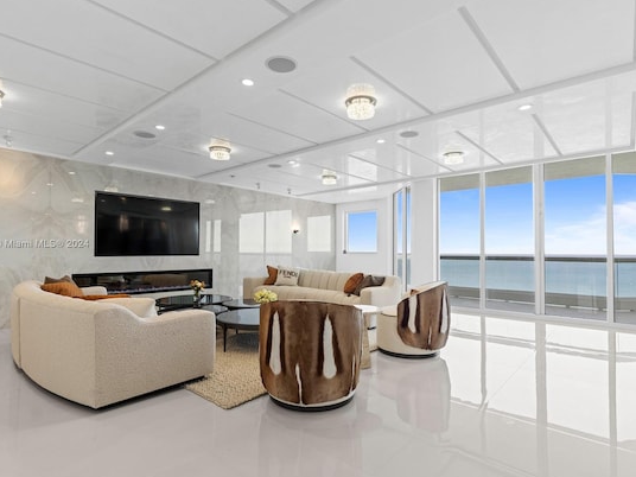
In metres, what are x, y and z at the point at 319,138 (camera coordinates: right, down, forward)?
(0.02, -1.33, 4.89)

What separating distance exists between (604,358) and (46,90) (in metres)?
6.45

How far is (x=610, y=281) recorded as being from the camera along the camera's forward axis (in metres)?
5.82

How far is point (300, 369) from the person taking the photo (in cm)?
266

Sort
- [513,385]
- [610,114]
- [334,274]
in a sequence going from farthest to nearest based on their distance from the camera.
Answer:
[334,274] → [610,114] → [513,385]

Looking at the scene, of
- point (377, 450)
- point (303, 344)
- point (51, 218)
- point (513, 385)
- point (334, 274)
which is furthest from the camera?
point (334, 274)

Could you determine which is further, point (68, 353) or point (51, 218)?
point (51, 218)

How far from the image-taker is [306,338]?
2656 millimetres

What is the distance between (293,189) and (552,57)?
6496 mm

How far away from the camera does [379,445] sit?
2253 mm

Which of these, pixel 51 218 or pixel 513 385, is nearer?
pixel 513 385

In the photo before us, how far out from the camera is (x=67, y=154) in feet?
18.9

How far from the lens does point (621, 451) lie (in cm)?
222

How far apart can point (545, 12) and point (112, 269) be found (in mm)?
6822

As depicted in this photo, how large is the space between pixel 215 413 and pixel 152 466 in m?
0.70

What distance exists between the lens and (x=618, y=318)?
5870 millimetres

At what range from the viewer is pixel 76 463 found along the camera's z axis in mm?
2037

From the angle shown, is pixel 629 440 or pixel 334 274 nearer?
pixel 629 440

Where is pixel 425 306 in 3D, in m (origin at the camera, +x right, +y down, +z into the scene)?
(1.18, 0.76, 4.01)

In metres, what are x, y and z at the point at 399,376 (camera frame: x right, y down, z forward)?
(0.79, 1.35, 3.53)

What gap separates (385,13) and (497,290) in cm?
665

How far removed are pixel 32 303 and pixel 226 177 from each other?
4.67 m

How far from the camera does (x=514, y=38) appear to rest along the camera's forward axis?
2.61 m
